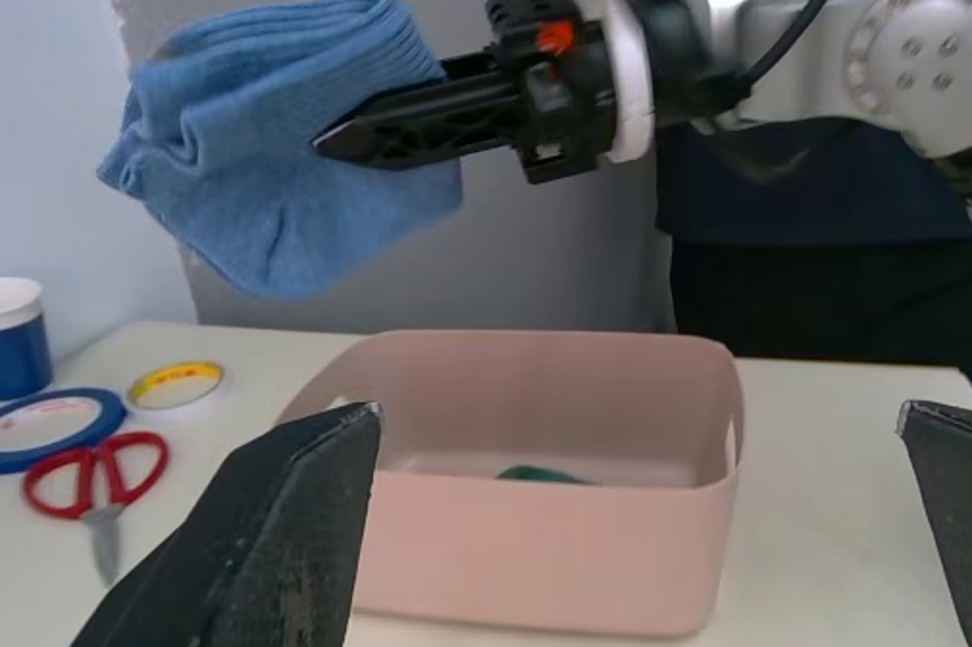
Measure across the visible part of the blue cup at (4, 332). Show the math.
Real span ≈ 10.4 cm
Opposite edges: (4, 278), (4, 401)
Apparent span = 401 - 278 = 123 px
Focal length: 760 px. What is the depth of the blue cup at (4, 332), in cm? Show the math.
Distance = focal length × real span / apparent span = 760 × 10.4 / 123 = 64.3 cm
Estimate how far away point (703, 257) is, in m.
0.842
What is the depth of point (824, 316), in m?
0.836
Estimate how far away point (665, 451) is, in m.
0.484
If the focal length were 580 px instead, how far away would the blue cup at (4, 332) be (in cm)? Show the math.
Distance = focal length × real span / apparent span = 580 × 10.4 / 123 = 49.0 cm
